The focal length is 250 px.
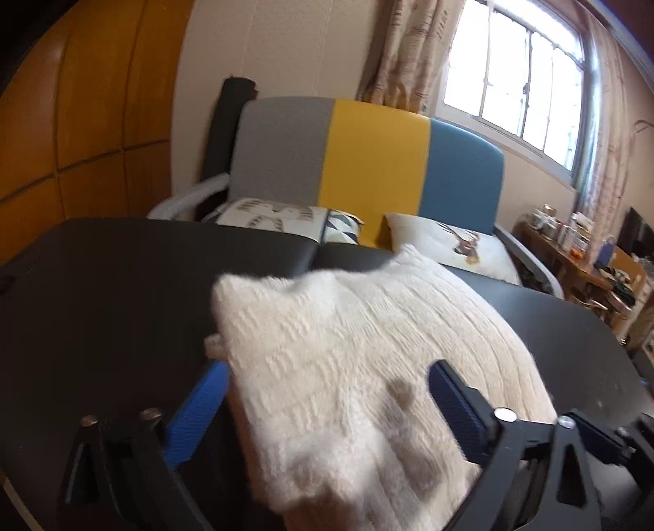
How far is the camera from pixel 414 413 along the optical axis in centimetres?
12.0

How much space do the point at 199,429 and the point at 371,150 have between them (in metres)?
0.967

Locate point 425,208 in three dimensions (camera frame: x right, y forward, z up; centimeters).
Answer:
(38.2, 89.2, 30.6)

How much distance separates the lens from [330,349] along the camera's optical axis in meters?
0.149

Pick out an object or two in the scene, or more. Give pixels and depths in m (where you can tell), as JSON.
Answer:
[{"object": "folded cream knitted sweater", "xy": [360, 368], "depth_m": 0.143}, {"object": "black table", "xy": [115, 294], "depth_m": 0.261}, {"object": "cluttered wooden sideboard", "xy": [581, 253]}]

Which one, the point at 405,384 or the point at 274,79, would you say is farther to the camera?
the point at 274,79

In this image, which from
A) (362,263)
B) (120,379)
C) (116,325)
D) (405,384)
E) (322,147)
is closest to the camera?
(405,384)

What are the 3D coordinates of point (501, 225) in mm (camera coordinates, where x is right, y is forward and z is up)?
(999, 1160, 357)

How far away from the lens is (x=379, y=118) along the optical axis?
0.790m

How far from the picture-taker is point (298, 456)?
0.335 ft

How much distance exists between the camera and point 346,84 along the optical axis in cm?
89.0

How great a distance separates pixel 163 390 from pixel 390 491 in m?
0.199

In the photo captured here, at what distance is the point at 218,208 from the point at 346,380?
806 millimetres

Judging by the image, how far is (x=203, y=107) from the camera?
3.173 ft

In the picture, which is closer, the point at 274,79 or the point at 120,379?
the point at 120,379

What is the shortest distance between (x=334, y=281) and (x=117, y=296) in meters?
0.301

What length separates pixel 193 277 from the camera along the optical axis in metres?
0.320

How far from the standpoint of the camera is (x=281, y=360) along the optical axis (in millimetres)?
140
